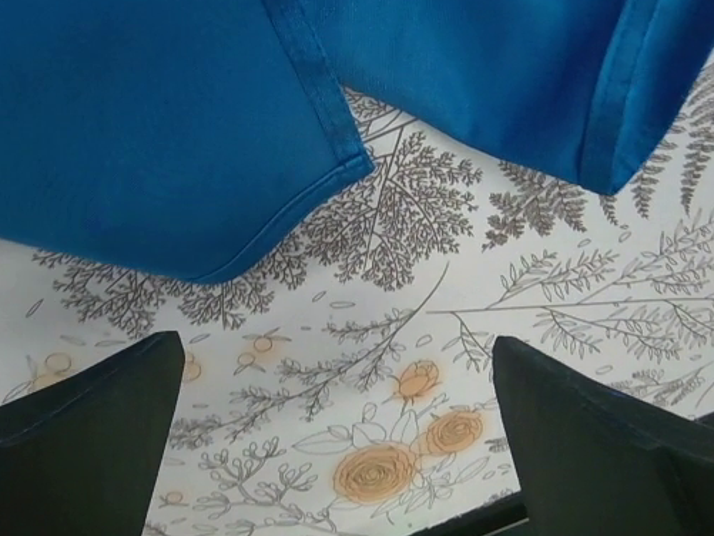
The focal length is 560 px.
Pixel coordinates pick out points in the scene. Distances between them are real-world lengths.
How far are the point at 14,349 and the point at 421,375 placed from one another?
0.151 metres

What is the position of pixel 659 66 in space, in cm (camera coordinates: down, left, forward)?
(-5.8, -8.6, 16.2)

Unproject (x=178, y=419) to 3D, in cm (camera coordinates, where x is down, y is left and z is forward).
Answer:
(6.0, 7.0, 21.6)

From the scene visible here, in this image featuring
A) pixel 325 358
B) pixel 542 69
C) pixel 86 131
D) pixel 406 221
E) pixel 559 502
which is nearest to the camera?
pixel 559 502

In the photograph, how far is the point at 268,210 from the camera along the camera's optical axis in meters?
0.175

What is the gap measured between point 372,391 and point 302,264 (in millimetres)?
68

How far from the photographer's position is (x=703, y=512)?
0.208 feet

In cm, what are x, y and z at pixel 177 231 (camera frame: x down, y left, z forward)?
(-1.1, 5.3, 16.3)

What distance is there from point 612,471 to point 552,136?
10.4 centimetres

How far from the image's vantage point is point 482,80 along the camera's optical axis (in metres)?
0.163

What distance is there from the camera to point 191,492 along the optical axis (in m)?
0.237

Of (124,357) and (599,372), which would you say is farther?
(599,372)

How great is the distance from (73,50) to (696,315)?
25.6cm

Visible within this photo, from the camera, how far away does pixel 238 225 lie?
6.77 inches

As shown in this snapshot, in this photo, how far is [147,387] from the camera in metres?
0.123

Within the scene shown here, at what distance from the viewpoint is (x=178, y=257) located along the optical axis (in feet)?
0.549

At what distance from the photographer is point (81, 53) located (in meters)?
0.127

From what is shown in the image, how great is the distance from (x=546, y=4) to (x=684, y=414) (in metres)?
0.226

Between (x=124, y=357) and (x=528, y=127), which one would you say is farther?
(x=528, y=127)

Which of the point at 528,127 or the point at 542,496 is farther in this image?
the point at 528,127

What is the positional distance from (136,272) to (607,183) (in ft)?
0.488

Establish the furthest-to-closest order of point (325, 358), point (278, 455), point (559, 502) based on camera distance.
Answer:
point (278, 455) → point (325, 358) → point (559, 502)

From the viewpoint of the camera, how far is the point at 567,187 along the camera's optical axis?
201mm
